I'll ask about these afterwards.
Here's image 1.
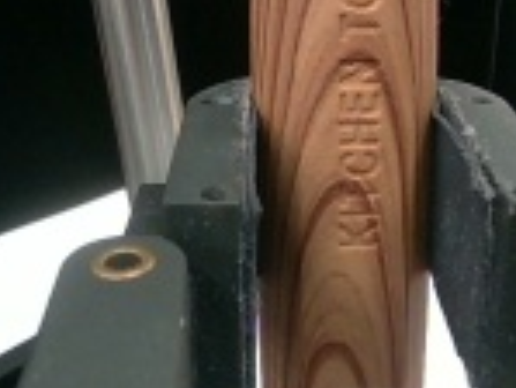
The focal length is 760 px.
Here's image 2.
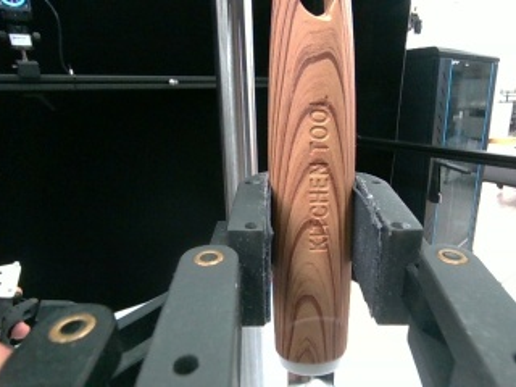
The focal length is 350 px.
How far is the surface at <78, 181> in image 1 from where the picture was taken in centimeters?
137.3 centimeters
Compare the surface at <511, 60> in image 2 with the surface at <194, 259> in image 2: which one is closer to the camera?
the surface at <194, 259> in image 2
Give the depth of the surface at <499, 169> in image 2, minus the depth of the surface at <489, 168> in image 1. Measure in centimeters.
265.7 centimeters
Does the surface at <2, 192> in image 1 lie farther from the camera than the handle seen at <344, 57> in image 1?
yes
